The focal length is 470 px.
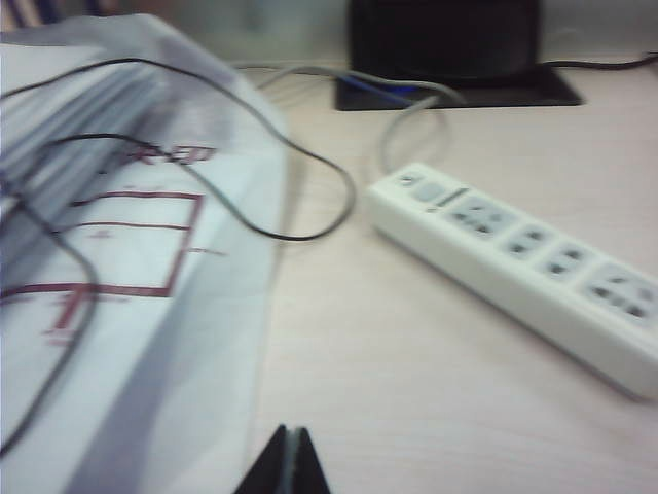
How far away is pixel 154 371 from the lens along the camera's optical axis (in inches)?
9.13

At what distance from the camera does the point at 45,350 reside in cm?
22.5

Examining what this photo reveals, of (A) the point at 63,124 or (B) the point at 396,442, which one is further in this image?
(A) the point at 63,124

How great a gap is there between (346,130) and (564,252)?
263 millimetres

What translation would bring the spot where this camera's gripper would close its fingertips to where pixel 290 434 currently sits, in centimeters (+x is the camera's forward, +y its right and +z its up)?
(12.5, -1.3, -5.0)

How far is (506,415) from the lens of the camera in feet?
0.73

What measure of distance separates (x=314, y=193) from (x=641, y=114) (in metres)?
0.34

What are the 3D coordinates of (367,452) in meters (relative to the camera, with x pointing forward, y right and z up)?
(0.212, 0.013, -0.092)

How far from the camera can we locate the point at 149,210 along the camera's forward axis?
1.028 ft

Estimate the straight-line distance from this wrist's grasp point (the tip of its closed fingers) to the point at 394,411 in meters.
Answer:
0.14

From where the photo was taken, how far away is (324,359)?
25.2cm

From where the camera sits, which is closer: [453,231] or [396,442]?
[396,442]

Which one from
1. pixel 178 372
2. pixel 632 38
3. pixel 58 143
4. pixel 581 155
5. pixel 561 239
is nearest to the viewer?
pixel 178 372

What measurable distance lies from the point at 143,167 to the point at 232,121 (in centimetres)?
8.6

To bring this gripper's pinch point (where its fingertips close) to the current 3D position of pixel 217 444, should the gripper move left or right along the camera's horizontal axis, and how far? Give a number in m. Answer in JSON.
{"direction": "left", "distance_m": 0.046}

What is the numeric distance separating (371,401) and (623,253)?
201mm

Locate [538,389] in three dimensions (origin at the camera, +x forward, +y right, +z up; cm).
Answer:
(23.3, 9.9, -7.0)

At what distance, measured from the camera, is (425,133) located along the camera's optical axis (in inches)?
17.72

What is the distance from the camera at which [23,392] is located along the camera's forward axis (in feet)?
0.69

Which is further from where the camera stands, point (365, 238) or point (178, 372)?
point (365, 238)

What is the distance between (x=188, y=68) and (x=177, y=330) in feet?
0.94

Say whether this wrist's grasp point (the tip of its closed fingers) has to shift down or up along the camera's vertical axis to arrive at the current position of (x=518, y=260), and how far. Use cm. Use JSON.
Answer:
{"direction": "up", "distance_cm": 3.1}

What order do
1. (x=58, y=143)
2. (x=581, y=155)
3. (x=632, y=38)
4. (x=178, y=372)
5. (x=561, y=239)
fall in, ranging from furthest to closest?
(x=632, y=38), (x=581, y=155), (x=58, y=143), (x=561, y=239), (x=178, y=372)

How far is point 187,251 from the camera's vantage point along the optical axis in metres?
0.29

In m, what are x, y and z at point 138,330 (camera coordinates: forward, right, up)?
(0.241, -0.103, -0.042)

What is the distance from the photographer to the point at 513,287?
25.2 cm

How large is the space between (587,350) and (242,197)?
23.4cm
